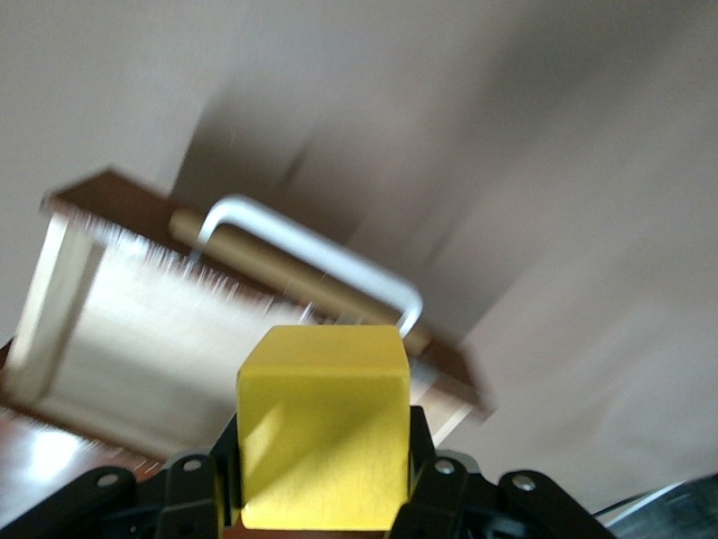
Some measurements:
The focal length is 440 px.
Query: Where in the image do you see a handle, and how far from the camera (in inches)? Not visible? Then just say "None".
Result: (314, 253), 11.4 inches
Query: Find the real distance, not the image one, between pixel (424, 314) and the open drawer at (157, 337). Report lengths in inches. Not visible? Then just say "None".
Result: roughly 10.9 inches
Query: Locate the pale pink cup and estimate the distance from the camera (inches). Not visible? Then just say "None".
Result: None
